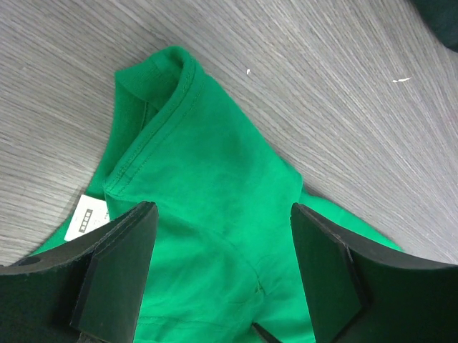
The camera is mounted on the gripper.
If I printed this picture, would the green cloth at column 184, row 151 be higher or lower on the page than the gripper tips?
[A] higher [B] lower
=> [A] higher
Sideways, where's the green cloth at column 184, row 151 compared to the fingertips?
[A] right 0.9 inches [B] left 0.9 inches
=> [B] left 0.9 inches
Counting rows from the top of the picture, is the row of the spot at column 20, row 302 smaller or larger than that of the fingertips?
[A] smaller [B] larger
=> [B] larger
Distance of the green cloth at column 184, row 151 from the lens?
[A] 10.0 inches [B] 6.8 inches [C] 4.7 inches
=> [B] 6.8 inches
